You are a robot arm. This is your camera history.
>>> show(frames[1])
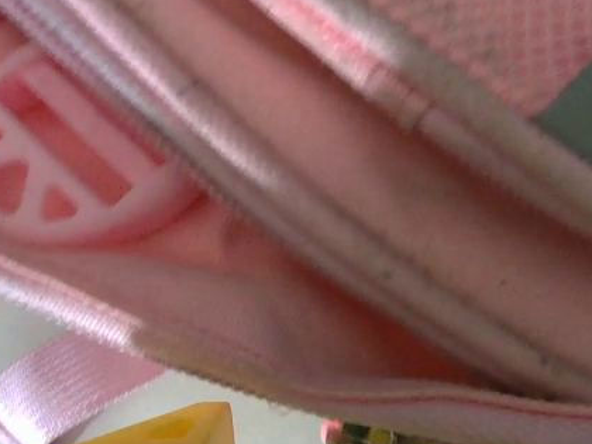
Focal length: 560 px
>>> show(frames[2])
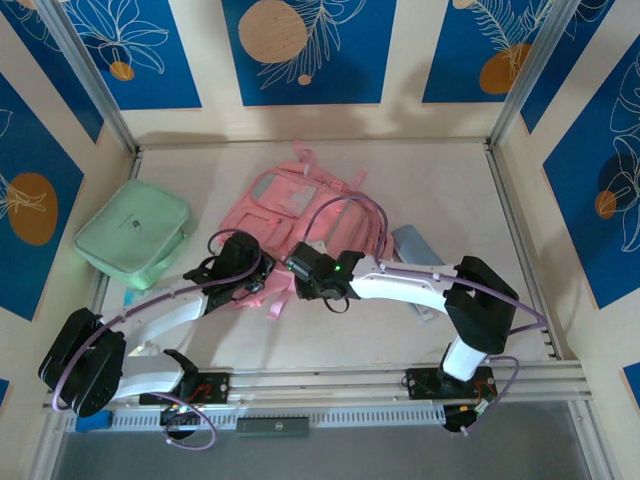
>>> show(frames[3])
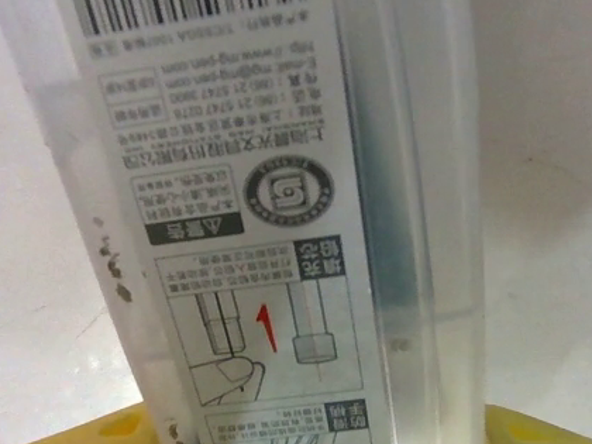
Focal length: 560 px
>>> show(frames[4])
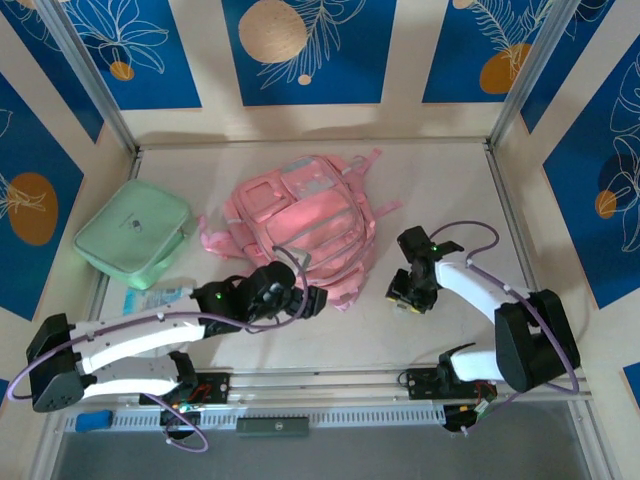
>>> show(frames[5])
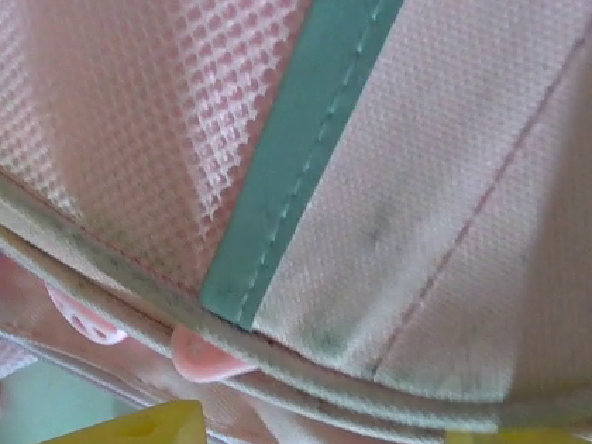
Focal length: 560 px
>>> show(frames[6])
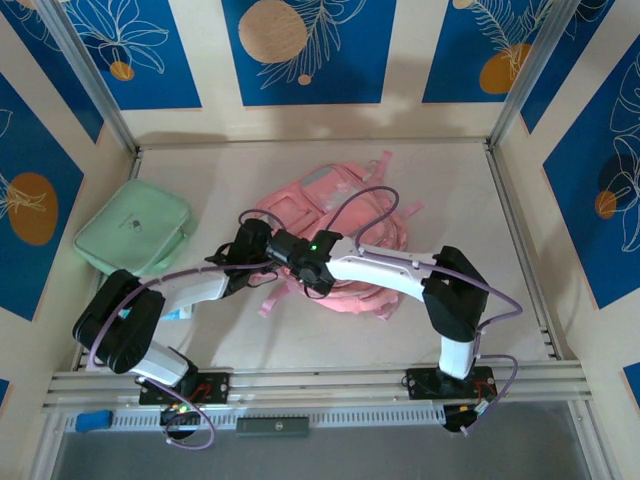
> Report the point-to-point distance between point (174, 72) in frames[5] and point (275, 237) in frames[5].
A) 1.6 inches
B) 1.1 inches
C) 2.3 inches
B
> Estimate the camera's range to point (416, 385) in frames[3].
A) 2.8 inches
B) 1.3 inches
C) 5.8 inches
A
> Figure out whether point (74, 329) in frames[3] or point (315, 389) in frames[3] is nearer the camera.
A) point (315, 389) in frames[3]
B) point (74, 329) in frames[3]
A
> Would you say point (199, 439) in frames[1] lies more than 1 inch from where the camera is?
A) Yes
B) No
A
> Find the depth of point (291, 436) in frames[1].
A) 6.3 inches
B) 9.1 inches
A
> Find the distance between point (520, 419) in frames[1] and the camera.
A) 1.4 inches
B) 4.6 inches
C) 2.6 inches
C
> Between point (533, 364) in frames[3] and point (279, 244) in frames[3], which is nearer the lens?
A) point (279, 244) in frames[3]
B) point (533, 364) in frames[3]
A
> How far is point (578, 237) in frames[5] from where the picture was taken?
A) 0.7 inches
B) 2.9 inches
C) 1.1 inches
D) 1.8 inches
B
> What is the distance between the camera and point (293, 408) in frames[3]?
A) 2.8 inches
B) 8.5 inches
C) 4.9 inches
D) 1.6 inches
A
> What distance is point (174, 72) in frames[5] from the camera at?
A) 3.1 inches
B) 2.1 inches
A
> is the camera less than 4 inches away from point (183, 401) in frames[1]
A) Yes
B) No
B
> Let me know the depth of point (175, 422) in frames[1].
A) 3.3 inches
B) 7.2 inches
A
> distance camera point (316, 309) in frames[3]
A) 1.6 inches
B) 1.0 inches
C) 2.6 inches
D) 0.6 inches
C
